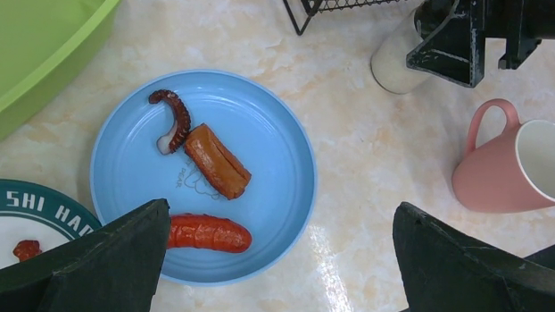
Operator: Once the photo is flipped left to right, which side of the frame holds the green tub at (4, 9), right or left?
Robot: right
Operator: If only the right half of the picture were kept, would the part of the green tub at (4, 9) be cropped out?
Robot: yes
